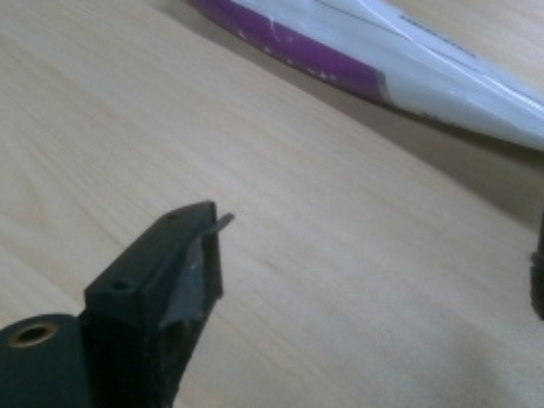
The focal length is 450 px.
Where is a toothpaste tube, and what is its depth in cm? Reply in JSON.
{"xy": [288, 5], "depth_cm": 17.1}
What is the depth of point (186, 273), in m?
0.079
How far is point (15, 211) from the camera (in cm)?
15.7
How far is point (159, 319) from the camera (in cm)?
6.9
